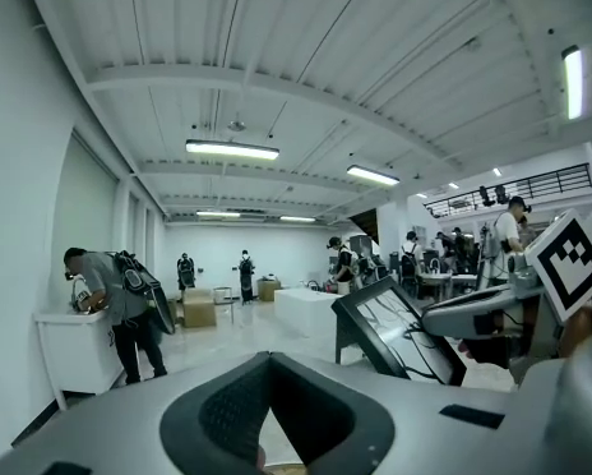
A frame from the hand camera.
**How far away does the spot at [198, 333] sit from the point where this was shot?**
264 cm

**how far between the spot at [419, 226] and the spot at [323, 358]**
428 cm

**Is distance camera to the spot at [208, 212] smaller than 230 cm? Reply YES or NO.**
NO

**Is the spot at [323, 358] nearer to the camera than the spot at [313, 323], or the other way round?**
the spot at [323, 358]

